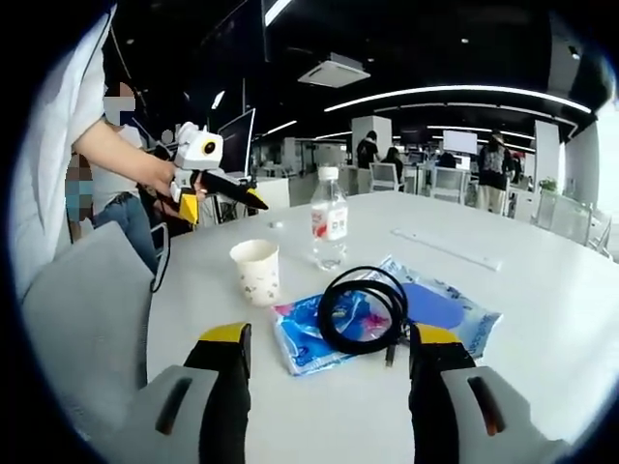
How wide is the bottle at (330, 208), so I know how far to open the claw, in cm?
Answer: 5.6 centimeters.
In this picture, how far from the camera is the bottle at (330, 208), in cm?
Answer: 31.1 centimeters.
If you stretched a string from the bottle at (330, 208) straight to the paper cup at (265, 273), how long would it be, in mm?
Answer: 139 millimeters.
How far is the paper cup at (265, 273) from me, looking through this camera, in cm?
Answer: 24.0 centimeters.
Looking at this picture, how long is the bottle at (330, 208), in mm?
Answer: 172 millimeters.
